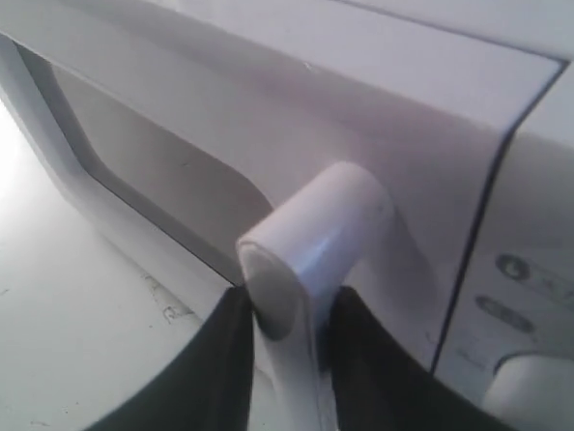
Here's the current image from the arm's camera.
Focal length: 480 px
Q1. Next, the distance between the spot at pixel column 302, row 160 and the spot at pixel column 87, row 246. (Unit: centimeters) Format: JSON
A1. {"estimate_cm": 30.1}

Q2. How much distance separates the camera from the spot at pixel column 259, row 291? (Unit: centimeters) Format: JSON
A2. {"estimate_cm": 11.0}

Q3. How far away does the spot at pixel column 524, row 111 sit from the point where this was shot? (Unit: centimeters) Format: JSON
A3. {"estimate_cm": 8.4}

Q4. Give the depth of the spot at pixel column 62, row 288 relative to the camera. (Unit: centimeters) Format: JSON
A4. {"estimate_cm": 35.1}

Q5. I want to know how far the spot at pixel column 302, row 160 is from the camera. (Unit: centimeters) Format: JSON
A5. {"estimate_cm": 12.5}

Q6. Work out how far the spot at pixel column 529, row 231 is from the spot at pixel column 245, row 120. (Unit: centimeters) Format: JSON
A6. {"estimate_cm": 7.7}

